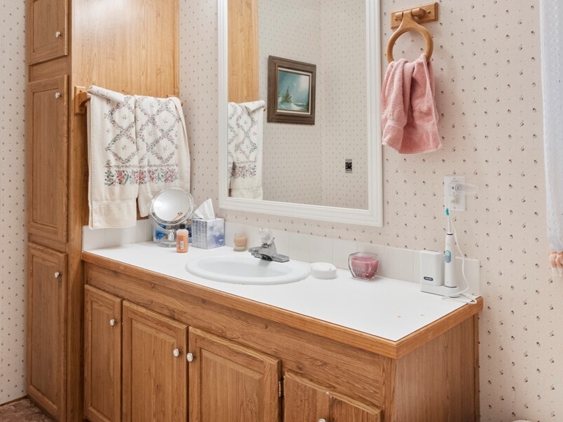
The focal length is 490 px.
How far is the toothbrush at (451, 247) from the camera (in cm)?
155.6
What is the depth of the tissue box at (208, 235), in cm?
237.0
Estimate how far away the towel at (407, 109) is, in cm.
166.5
